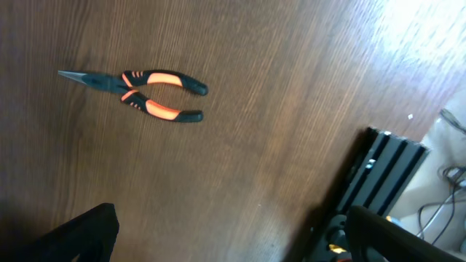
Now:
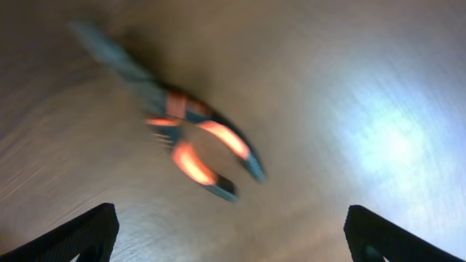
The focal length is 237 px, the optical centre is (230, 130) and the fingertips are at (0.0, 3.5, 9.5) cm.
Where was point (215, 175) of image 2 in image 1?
[180, 109]
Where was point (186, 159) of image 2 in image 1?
[154, 109]
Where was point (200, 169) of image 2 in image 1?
[167, 111]
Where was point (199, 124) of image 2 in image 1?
[147, 82]
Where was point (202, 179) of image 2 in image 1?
[173, 116]
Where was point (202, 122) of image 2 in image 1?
[147, 80]
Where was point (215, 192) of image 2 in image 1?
[186, 120]
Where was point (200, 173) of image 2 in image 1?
[169, 113]
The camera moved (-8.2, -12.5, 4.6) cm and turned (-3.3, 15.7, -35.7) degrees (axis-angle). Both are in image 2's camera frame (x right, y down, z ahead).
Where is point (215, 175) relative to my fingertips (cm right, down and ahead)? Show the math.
Same point in image 1: (180, 109)
Lens distortion: small
With the camera's turn undone = (180, 109) rotated by (3.3, -15.7, 35.7) degrees = (139, 45)
Disparity in y = 45 - 175 = -130 px
Pixels from centre = 45 - 130 = -85 px
Depth = (focal length * move down - pixels from centre * move ahead) / disparity = (237 * (-12.5) - (-85) * 4.6) / (-130) = (-2962.5 - (-391)) / (-130) = -2571.5 / (-130) = 19.8 cm
Right of the camera = (x - centre x) * depth / focal length = (215 - 230) * 19.8 / 237 = -1.3 cm
Down from the camera = (y - centre y) * depth / focal length = (175 - 130) * 19.8 / 237 = 3.8 cm
From the fingertips = (right, down, depth) - fingertips = (-1.3, 3.8, 19.8) - (0.0, 3.5, 9.5) = (-1.3, 0.3, 10.3) cm
Is that point where the fingertips would close? no
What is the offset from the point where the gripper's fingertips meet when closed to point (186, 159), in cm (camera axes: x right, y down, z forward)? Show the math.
Same point in image 1: (154, 109)
Lens distortion: small
With the camera's turn undone = (154, 109) rotated by (3.3, -15.7, 35.7) degrees = (113, 25)
Disparity in y = 25 - 159 = -134 px
Pixels from centre = 25 - 130 = -105 px
Depth = (focal length * move down - pixels from centre * move ahead) / disparity = (237 * (-12.5) - (-105) * 4.6) / (-134) = (-2962.5 - (-483)) / (-134) = -2479.5 / (-134) = 18.5 cm
Right of the camera = (x - centre x) * depth / focal length = (186 - 230) * 18.5 / 237 = -3.4 cm
Down from the camera = (y - centre y) * depth / focal length = (159 - 130) * 18.5 / 237 = 2.3 cm
From the fingertips = (right, down, depth) - fingertips = (-3.4, 2.3, 18.5) - (0.0, 3.5, 9.5) = (-3.4, -1.2, 9.0) cm
Is that point where the fingertips would close? no
